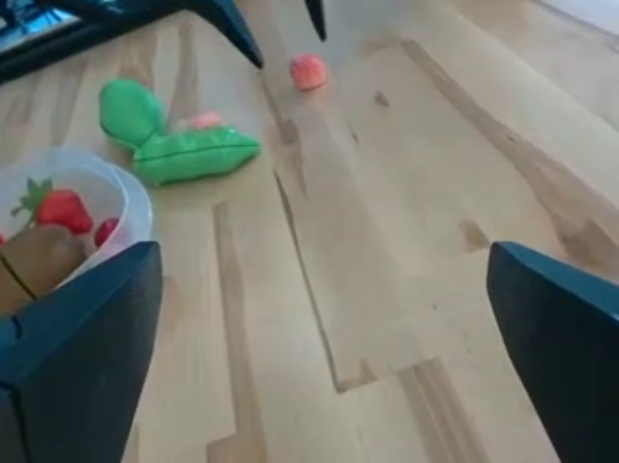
1. Which way, and how far, should the hand shift sideways to be centered on the strawberry located at (55, 205)?
A) right 159 millimeters
B) left 159 millimeters
B)
2. The pink ball located at (308, 67) — how far ahead of the fingertips along the approach axis?
A) 321 millimeters
B) 161 millimeters
A)
3. Along the approach direction, how far must the gripper still advance to reach the strawberry located at (55, 205)?
A) 485 millimeters
B) 233 millimeters
B)
